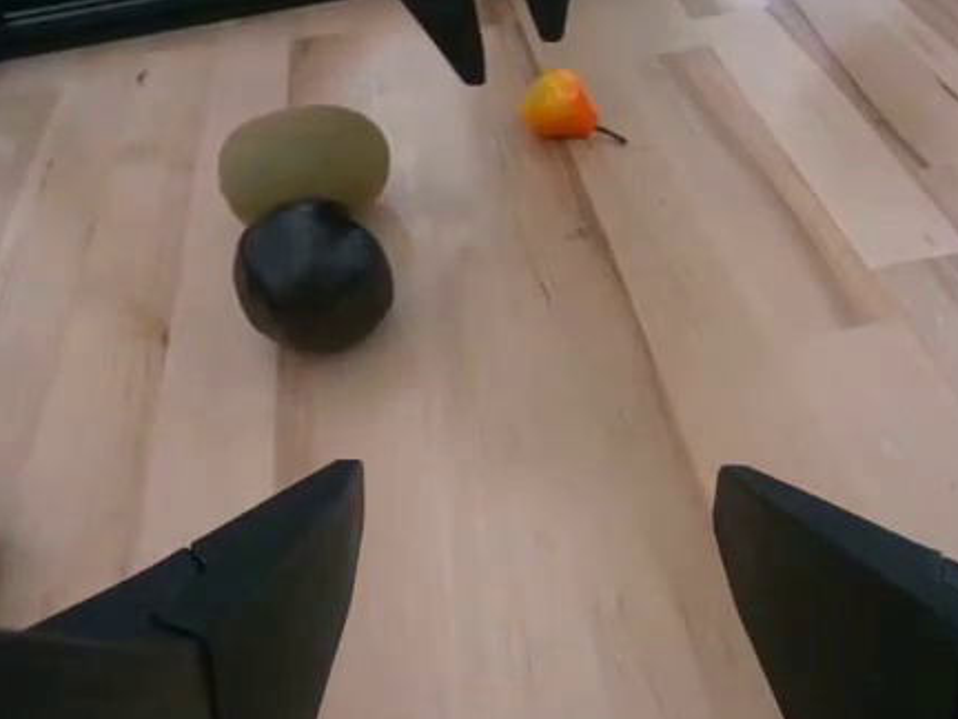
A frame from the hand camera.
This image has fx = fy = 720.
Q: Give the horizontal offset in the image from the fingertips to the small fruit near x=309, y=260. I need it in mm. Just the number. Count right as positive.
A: -72
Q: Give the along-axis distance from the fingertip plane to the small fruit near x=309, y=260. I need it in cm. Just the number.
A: 14.9
